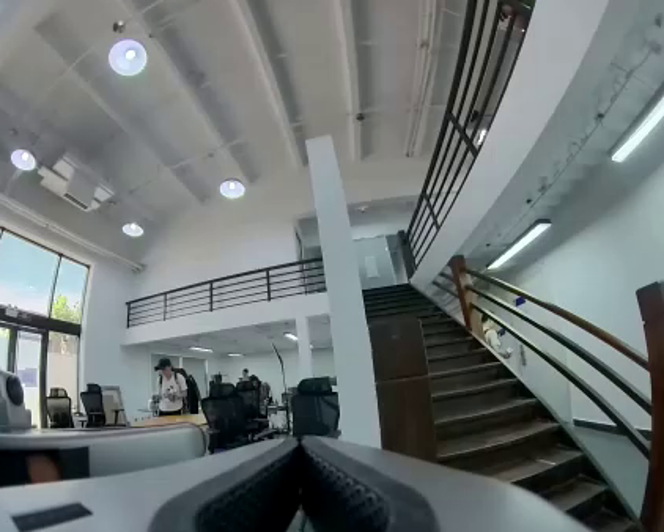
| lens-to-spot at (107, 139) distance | 3.85 m. |
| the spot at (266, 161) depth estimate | 6.26 m. |
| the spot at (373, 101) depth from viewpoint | 5.20 m. |
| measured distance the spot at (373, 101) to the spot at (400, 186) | 2.14 m. |
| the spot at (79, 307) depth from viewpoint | 4.44 m. |
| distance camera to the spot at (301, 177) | 6.71 m. |
